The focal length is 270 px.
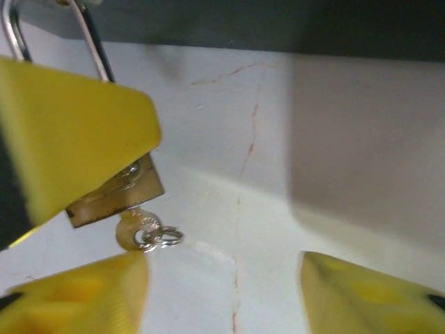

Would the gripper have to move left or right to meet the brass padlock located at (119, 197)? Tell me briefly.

Looks like left.

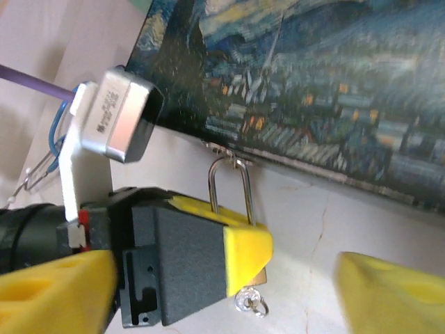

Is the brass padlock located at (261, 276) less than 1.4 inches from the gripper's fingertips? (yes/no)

no

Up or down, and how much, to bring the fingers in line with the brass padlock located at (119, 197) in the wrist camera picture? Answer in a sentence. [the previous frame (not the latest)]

Jog 1.1 inches up.

